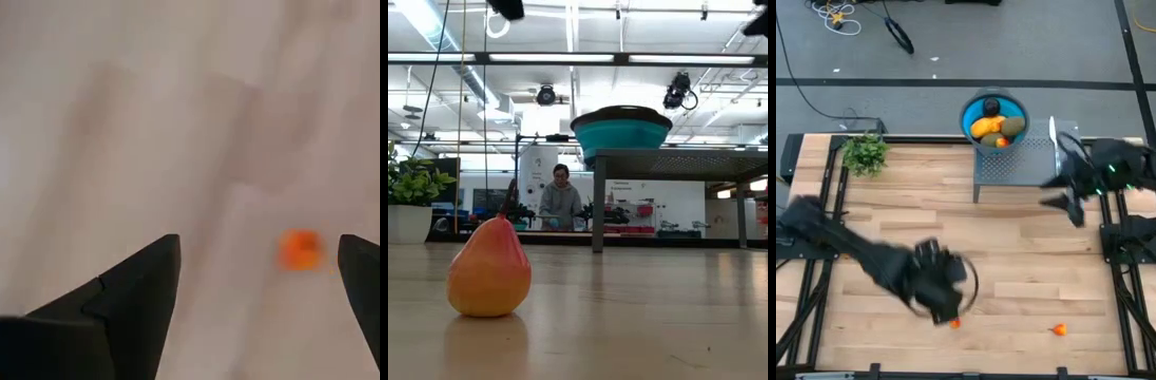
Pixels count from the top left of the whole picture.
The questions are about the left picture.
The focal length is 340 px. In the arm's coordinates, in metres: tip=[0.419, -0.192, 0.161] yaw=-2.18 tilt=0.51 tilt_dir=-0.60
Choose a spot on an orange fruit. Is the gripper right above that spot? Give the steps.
Orange fruit: at (301, 250)
Going straight down, the gripper lands at: (245, 251)
Error right in the picture ≈ 0.044 m
Error up in the picture ≈ 0.000 m
Picture right, in the arm's axes = (cos(yaw), sin(yaw)) = (cos(-2.18), sin(-2.18)) = (-0.572, -0.820)
Picture up, in the arm's axes = (-sin(yaw), cos(yaw)) = (0.820, -0.572)
Move = error right × picture right + error up × picture up = 0.044 × (-0.572, -0.820) + 0.000 × (0.820, -0.572) = (-0.025, -0.036) m
New position = tip + move = (0.419, -0.192) + (-0.025, -0.036) = (0.394, -0.228) m
Length of the move = √((-0.025)² + (-0.036)²) = 0.044 m
Lined up (within 0.02 m)? 0.044 ≥ 0.02, so no
